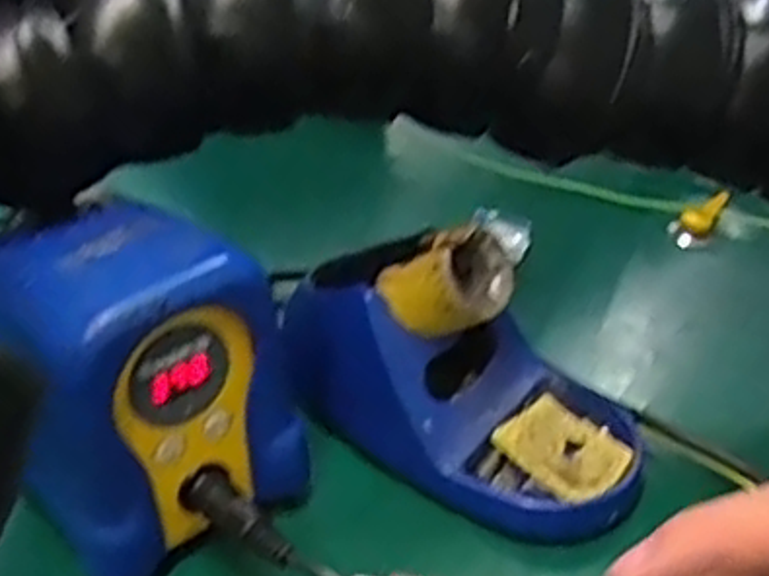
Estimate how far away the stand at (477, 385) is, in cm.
44.6
